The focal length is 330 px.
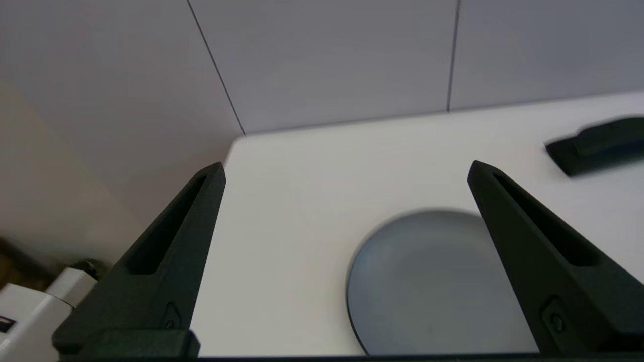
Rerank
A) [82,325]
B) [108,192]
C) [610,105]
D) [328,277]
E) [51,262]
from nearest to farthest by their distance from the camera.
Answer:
[82,325] < [328,277] < [610,105] < [108,192] < [51,262]

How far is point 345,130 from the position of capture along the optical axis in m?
0.62

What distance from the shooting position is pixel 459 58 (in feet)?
1.73

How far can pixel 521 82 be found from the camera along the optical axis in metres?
0.56

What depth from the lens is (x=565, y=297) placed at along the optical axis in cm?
7.2

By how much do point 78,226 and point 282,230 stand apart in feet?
2.56

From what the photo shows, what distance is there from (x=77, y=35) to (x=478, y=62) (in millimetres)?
654

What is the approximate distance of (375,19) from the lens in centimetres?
48.9

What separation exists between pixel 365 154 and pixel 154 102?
0.41 meters

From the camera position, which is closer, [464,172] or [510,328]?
[510,328]

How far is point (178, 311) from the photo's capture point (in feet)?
0.26

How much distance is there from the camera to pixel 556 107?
0.57 m

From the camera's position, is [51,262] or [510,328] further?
[51,262]

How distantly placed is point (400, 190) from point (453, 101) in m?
0.22

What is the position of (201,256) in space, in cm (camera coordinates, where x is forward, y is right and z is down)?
(9.5, -3.7, 2.1)

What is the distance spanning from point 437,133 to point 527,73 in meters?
0.18

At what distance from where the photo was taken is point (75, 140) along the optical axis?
2.229 ft

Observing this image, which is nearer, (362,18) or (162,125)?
(362,18)

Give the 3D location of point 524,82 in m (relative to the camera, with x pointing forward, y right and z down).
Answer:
(0.557, 0.341, -0.178)

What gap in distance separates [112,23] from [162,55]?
7.8 cm

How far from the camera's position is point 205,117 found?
0.63 meters

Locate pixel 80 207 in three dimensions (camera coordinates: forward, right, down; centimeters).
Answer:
(84.9, -65.2, 5.8)

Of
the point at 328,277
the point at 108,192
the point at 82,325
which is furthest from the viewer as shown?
the point at 108,192
